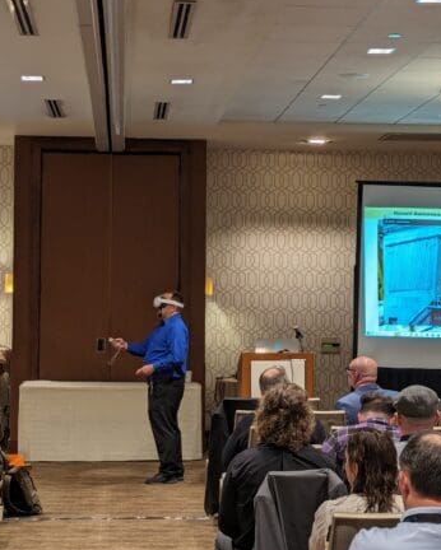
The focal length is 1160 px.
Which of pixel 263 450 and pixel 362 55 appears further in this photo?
pixel 362 55

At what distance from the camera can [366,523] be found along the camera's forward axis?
12.5 ft

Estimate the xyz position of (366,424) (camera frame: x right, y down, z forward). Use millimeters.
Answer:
(685, 703, 5420)

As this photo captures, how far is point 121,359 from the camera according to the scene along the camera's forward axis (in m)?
12.7

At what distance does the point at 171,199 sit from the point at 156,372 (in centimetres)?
275

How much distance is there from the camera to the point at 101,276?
1264 centimetres

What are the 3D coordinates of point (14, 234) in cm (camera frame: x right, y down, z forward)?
(-221, -43, 1240)

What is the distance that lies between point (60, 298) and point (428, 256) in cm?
411

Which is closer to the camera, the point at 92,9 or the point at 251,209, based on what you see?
the point at 92,9

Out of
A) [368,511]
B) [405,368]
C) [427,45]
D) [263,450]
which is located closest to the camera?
[368,511]

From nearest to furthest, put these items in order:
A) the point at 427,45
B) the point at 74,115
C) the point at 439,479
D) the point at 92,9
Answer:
the point at 439,479 < the point at 92,9 < the point at 427,45 < the point at 74,115

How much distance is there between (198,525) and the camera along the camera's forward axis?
841 centimetres

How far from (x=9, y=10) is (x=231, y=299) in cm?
745

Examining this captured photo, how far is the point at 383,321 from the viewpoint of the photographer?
12.9 m

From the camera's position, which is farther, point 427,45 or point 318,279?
point 318,279

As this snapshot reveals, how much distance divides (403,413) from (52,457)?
6.32m

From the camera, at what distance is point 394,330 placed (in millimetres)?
12883

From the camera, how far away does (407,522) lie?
3261 mm

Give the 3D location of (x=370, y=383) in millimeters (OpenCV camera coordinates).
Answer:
(1045, 760, 8058)

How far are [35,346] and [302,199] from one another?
3794 mm

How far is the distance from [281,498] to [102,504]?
489 cm

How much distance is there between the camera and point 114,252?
12648mm

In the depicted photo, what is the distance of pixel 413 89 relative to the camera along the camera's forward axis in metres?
10.5
